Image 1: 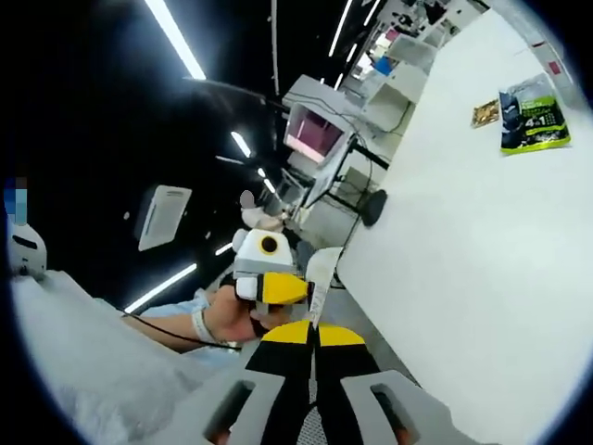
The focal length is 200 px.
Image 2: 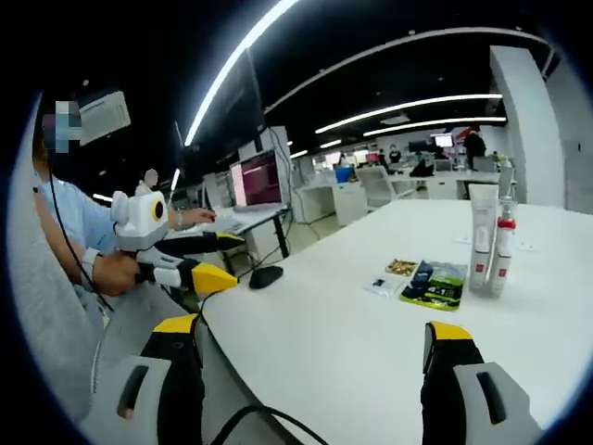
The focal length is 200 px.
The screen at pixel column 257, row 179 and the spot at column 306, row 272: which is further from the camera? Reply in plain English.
It would be the screen at pixel column 257, row 179.
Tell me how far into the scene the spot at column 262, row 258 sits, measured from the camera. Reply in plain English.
Looks like 205.1 centimetres.
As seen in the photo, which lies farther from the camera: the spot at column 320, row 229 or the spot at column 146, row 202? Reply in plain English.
The spot at column 320, row 229 is more distant.
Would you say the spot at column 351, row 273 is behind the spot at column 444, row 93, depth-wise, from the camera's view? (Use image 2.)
no
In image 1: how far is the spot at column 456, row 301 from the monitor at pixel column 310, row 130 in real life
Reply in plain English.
74.8 centimetres
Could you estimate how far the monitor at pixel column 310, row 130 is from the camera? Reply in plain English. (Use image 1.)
Depth: 70.5 centimetres.
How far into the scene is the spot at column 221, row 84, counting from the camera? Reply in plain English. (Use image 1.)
Its depth is about 44.0 centimetres.
